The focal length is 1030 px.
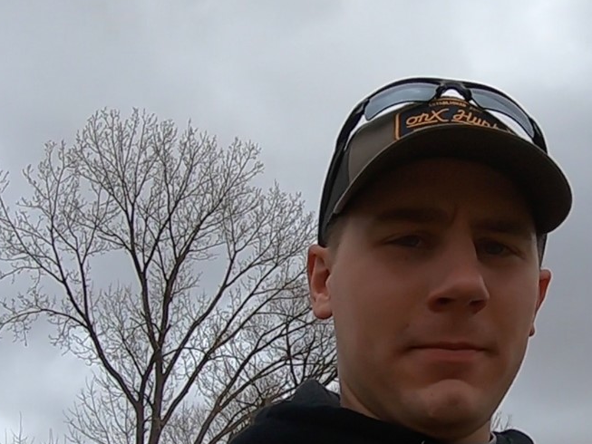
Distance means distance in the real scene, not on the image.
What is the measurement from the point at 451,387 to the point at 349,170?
0.53 metres

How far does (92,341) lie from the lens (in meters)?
20.2

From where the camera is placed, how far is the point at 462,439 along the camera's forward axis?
7.21 ft

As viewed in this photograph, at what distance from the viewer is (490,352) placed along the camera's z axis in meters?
2.04

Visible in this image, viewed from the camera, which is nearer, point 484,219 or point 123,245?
point 484,219

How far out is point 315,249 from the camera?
244 cm

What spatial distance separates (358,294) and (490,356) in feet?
0.96

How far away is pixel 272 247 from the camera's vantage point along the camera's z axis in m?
21.1

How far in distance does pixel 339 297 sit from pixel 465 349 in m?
0.30

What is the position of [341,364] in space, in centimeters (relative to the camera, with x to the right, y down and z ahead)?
(10, 31, 225)

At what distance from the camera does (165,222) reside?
834 inches

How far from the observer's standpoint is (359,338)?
6.94 feet

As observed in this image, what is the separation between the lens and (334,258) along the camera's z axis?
2242 mm

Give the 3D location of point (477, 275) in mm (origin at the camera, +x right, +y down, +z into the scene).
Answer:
(348, 100, 1984)

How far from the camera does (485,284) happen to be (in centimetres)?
201

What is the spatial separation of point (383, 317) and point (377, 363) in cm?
11

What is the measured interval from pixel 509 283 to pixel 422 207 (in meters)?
0.23

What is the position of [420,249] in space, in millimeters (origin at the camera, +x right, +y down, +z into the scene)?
(249, 54, 2084)

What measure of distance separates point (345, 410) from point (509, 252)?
18.6 inches

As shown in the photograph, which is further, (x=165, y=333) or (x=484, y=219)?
(x=165, y=333)

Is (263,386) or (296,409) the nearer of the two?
(296,409)
